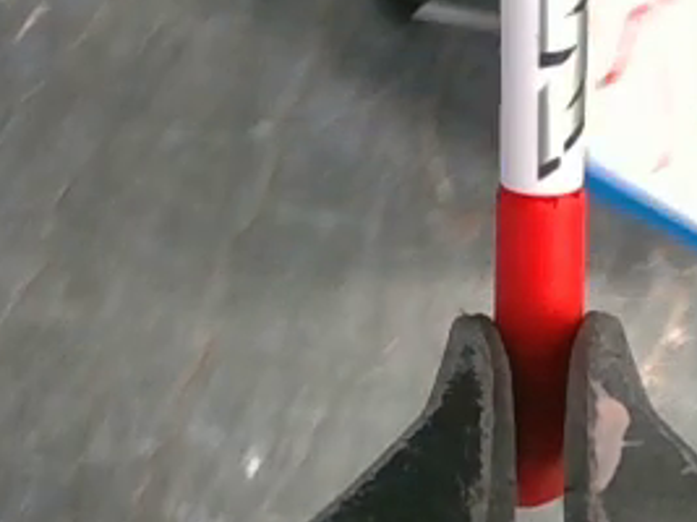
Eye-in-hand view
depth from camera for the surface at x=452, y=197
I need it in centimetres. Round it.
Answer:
Its depth is about 39 cm.
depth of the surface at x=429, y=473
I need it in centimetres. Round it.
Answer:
The surface at x=429, y=473 sits about 9 cm away.
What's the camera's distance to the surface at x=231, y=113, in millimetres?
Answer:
Close to 372 mm.
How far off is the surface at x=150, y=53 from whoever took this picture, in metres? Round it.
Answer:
0.37 m.
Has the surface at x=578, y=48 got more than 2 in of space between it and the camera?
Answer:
yes
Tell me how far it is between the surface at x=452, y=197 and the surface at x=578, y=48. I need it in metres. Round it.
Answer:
About 0.27 m.
